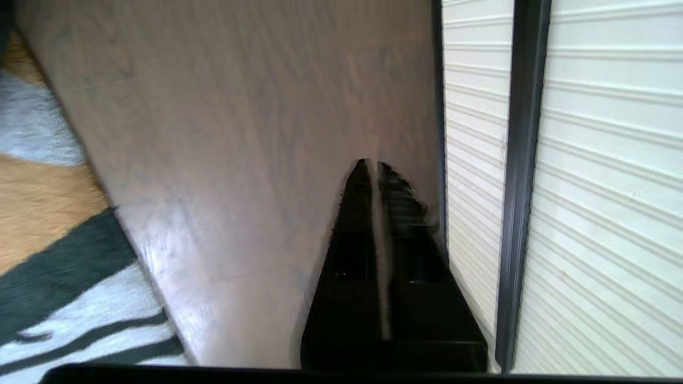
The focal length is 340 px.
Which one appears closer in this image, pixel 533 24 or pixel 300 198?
pixel 533 24

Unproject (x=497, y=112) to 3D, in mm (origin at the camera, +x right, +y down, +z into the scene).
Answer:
(141, -74, 312)

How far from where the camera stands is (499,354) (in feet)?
1.236

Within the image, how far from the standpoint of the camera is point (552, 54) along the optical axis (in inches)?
9.18

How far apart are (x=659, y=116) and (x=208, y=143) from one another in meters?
0.460

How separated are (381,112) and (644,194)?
14.22 inches

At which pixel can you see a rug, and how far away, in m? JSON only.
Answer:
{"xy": [54, 256], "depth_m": 0.465}

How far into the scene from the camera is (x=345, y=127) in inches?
20.13

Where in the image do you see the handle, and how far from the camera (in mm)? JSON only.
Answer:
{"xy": [520, 186], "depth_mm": 287}

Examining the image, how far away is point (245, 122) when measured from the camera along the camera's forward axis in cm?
47.4

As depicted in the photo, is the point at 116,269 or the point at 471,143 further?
the point at 116,269

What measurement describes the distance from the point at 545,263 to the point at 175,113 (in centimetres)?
45.4

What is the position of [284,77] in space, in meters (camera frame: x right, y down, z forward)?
(-0.080, -0.159, 0.463)

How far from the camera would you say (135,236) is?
48.9cm

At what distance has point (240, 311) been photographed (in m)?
0.586

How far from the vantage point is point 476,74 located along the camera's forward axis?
0.328 meters

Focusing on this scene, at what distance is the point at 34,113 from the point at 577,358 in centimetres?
61.7

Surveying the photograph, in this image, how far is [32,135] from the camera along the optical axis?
16.09 inches

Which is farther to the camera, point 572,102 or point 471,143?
point 471,143
